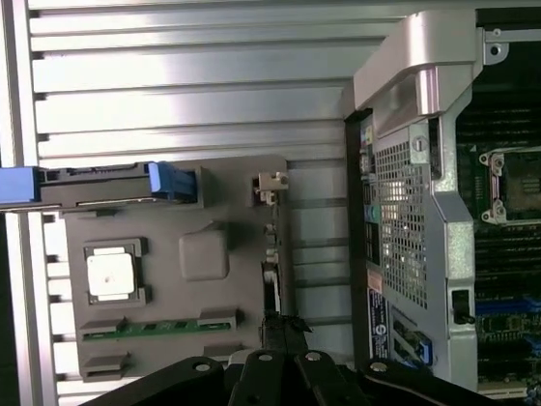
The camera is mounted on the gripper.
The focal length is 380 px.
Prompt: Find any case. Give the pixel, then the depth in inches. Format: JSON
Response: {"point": [421, 217], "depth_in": 9.6}

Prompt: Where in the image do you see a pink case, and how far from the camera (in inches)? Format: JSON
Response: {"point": null, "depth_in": null}

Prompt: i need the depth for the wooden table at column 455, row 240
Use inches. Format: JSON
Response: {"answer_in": null}

